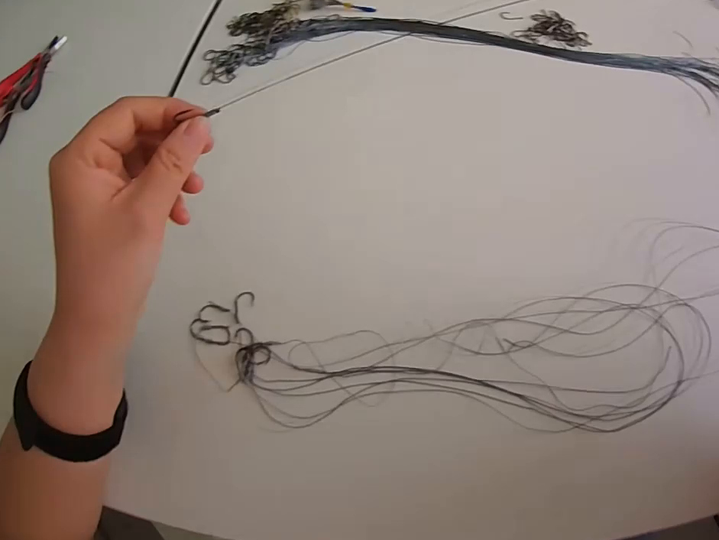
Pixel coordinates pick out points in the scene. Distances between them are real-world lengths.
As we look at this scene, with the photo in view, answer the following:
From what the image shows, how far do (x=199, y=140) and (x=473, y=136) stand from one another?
0.669 ft

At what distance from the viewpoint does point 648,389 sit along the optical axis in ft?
0.833

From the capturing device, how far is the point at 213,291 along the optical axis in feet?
0.998

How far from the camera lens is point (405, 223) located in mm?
301

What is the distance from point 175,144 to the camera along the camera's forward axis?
0.651 feet

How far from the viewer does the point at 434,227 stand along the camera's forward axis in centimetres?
30.0

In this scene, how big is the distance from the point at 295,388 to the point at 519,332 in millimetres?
141

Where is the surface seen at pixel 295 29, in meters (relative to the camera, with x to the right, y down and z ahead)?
(-0.068, -0.227, 0.409)

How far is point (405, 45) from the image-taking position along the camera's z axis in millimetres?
387

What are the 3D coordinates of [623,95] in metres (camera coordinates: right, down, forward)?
(0.234, -0.153, 0.350)

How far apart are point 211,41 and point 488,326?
1.237ft

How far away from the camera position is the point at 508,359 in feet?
0.891

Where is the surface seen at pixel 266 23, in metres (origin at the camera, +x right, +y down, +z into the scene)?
(-0.101, -0.240, 0.417)

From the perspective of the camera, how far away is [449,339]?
280 millimetres

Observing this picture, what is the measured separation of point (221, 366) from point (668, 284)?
30.7 cm

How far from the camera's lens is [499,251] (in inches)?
11.60
